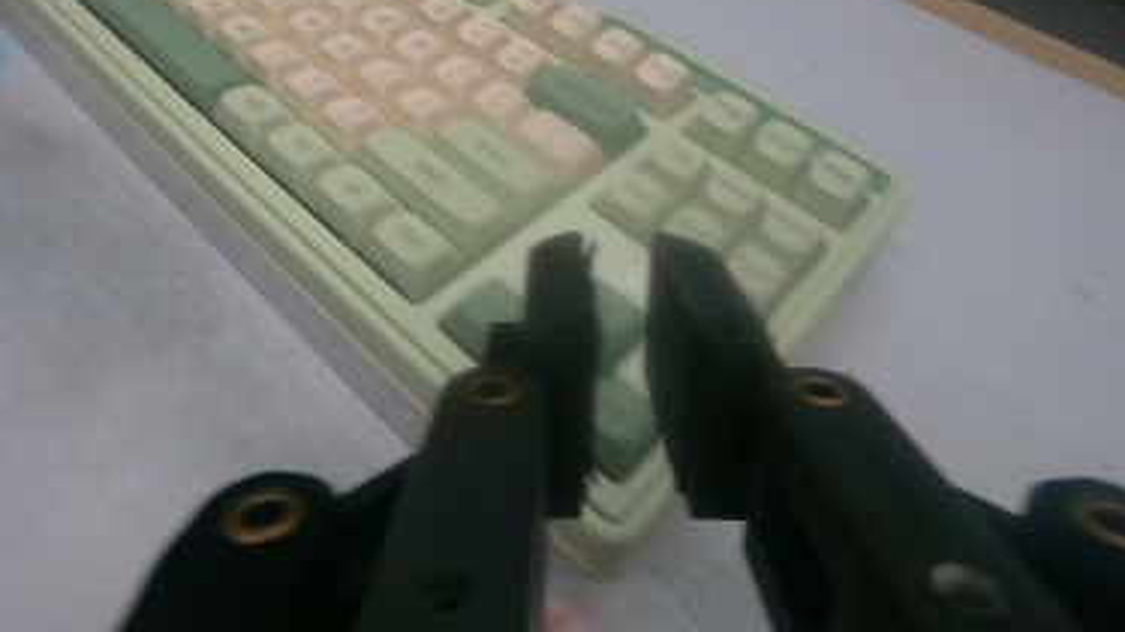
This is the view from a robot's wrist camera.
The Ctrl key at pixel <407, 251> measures 2 cm across.
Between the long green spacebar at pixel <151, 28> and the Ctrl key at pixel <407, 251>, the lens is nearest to the Ctrl key.
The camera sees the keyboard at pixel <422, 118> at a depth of 19 cm.
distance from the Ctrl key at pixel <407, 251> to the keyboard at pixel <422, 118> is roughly 5 cm
